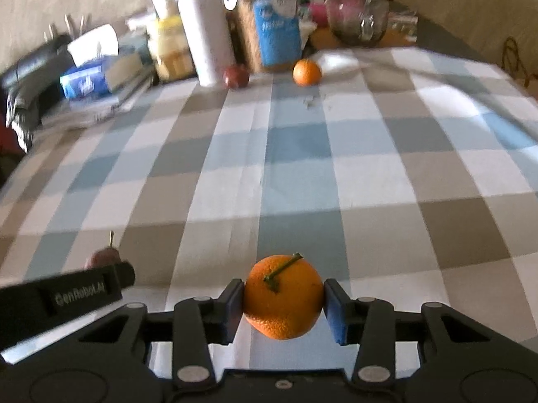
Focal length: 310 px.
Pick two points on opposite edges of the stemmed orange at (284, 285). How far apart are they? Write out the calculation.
Physical span ≈ 3.7 cm
Endpoints: (284, 254), (284, 340)
Span in pixels = 340 - 254 = 86 px
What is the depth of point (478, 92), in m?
0.341
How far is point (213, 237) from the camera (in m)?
0.233
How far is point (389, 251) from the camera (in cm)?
20.4
